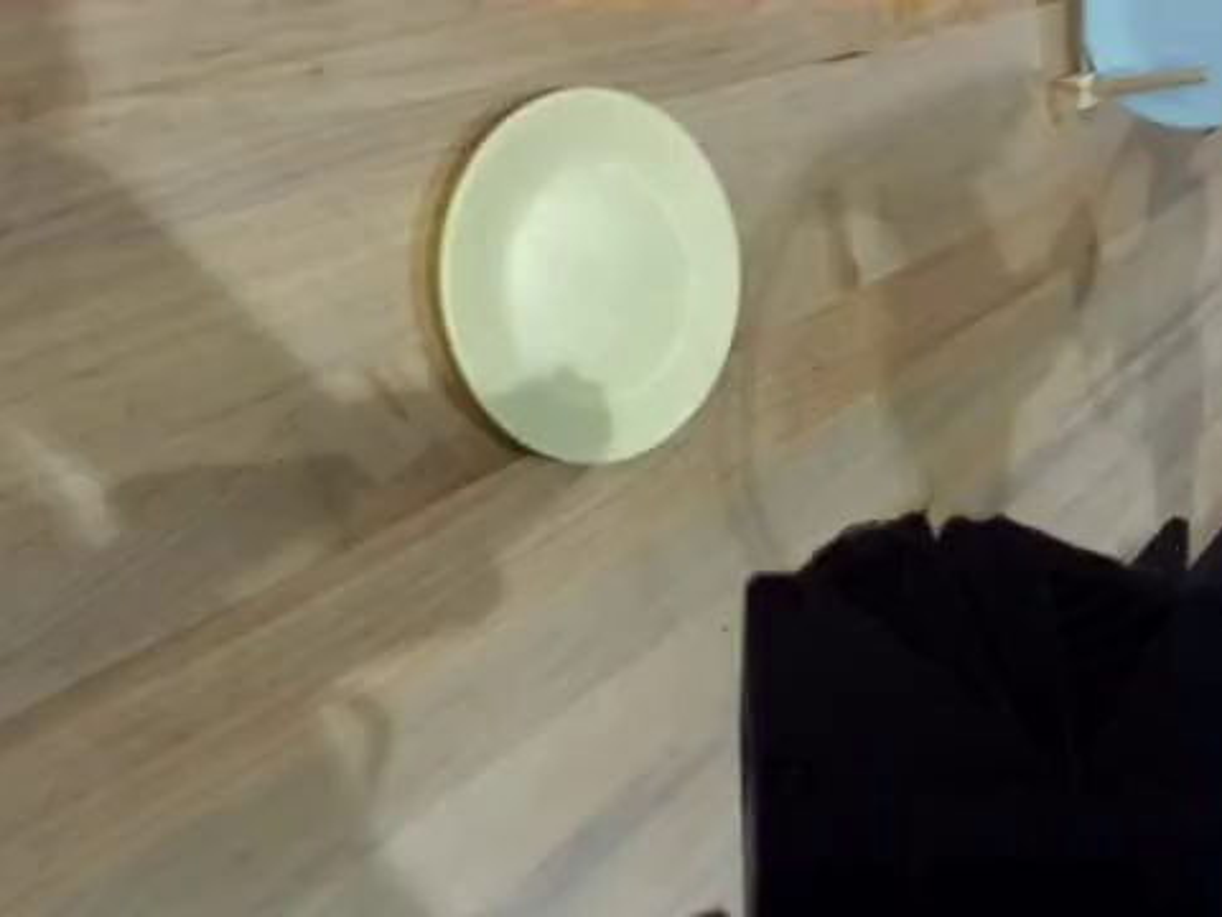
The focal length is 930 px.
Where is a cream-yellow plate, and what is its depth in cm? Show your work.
Location: (586, 258)
Edges: (589, 90), (589, 462)
Apparent size = 462 - 90 = 372 px
Real size ≈ 11.3 cm
Distance = focal length × real size / apparent size = 930 × 11.3 / 372 = 28.2 cm
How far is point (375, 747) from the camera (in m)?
0.270
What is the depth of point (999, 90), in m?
0.442
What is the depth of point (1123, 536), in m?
0.652
